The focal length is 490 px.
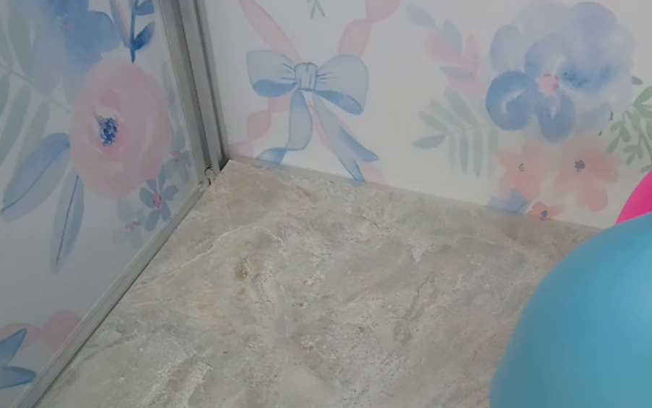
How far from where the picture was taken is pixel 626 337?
0.144 meters

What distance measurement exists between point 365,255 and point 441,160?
0.168 metres

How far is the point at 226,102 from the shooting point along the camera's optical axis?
0.660m

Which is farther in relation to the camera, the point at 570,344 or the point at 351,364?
the point at 351,364

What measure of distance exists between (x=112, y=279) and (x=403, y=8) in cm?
39.8

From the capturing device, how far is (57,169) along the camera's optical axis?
47.7 centimetres

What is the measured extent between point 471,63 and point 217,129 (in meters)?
0.321

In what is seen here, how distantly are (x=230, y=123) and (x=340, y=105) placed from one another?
146mm

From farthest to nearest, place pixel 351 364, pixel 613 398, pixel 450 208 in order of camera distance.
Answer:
1. pixel 450 208
2. pixel 351 364
3. pixel 613 398

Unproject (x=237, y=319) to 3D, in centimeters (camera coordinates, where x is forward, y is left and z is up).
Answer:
(45.0, 7.6, -9.9)

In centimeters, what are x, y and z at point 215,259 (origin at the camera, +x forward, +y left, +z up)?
(51.2, 10.5, -5.6)

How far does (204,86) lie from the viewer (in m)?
0.633

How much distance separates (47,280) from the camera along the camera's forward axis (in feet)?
1.551

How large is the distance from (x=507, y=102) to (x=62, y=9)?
0.413m

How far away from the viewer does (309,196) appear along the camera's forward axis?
0.594 metres

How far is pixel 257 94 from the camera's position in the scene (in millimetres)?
642

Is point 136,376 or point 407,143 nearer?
point 136,376

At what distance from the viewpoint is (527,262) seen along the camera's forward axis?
0.503 metres

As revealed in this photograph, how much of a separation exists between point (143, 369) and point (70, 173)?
18.1cm

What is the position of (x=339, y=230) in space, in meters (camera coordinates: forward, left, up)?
(0.546, -0.018, -0.030)

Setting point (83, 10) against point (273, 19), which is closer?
point (83, 10)

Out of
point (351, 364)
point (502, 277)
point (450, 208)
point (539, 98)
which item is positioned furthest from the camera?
point (450, 208)

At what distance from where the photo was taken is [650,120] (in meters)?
0.500
